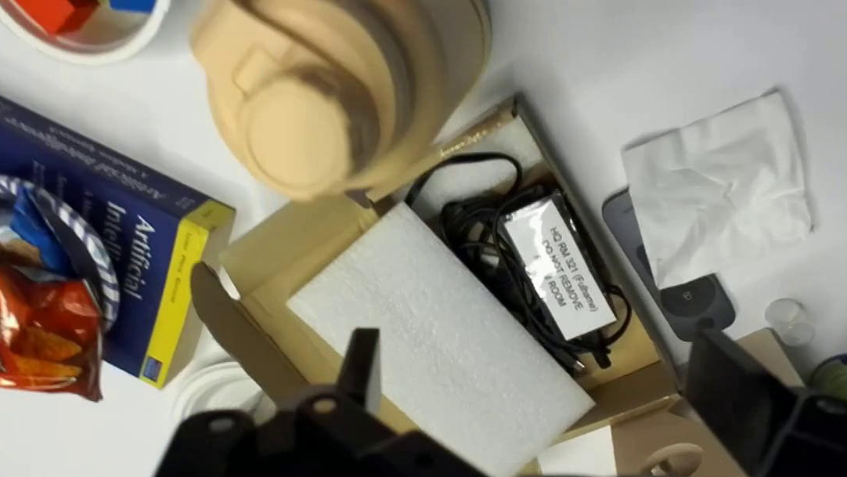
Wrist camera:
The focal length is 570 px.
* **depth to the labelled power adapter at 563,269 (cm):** 40.2
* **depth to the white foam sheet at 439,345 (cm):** 43.9
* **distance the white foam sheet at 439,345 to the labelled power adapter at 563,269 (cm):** 10.9
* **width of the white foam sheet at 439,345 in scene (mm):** 112
